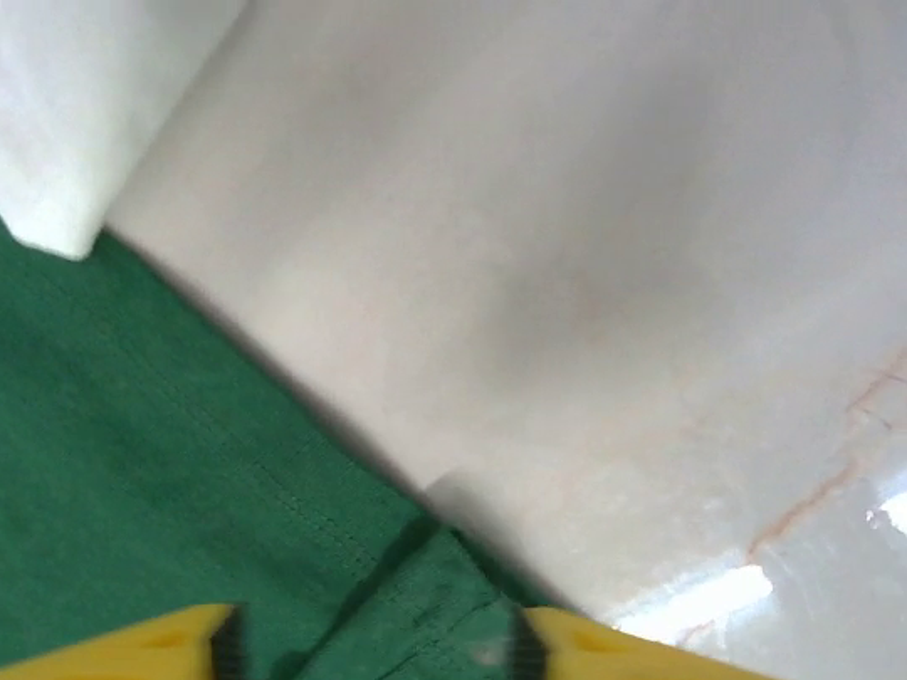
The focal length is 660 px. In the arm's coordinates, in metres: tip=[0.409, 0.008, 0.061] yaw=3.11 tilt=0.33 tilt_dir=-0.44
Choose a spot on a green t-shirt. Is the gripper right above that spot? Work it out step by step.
Green t-shirt: at (37, 487)
Going straight down, the gripper lands at: (445, 496)
Error right in the image ≈ -0.103 m
Error up in the image ≈ -0.012 m
Image right, in the arm's axes = (cos(yaw), sin(yaw)) = (cos(3.11), sin(3.11)) = (-1.000, 0.032)
Image up, in the arm's axes = (-sin(yaw), cos(yaw)) = (-0.032, -1.000)
Move = error right · image right + error up · image up = -0.103 · (-1.000, 0.032) + (-0.012) · (-0.032, -1.000) = (0.103, 0.009) m
Goal = tip + move = (0.409, 0.008) + (0.103, 0.009) = (0.512, 0.017) m
Distance to move = √(0.103² + 0.009²) = 0.103 m
Lined up (within 0.02 m)? 0.103 ≥ 0.02, so no
